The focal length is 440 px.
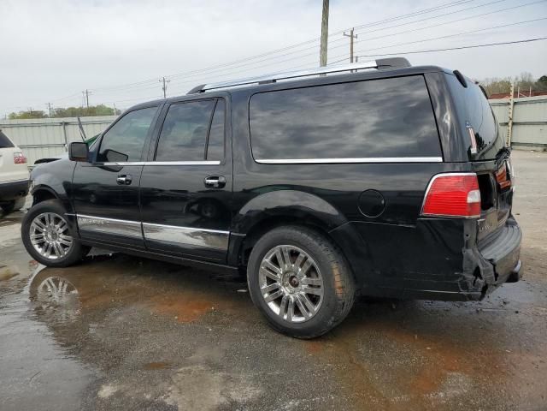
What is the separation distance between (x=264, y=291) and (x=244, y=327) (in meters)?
0.38

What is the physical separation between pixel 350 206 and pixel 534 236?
4.16 metres

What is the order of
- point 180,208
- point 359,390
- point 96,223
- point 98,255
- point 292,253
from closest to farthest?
point 359,390
point 292,253
point 180,208
point 96,223
point 98,255

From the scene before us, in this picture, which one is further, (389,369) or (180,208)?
(180,208)

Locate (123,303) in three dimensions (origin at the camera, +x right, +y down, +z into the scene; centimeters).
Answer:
(-137, 90, 404)

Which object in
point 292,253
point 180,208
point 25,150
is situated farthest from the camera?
point 25,150

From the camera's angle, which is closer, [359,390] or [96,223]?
[359,390]

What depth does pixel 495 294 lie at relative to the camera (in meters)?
4.04

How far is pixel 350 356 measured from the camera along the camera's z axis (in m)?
3.00

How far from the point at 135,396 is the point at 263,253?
1.27 meters

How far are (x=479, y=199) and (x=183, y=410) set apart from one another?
210 centimetres

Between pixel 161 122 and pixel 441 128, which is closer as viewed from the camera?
pixel 441 128

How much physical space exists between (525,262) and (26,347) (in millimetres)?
4904

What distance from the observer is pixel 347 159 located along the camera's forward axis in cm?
296

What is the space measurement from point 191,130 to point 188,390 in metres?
2.18

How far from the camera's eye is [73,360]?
3.01 meters

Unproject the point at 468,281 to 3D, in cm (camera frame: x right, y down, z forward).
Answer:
(117, 45, 265)

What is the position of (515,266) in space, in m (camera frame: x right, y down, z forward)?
(1.73, 0.44, 3.16)

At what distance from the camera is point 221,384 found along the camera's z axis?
106 inches

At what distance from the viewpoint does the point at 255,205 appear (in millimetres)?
3322

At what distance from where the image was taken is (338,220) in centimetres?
296

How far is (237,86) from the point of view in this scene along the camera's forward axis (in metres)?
3.79

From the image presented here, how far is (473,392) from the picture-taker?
2.55m
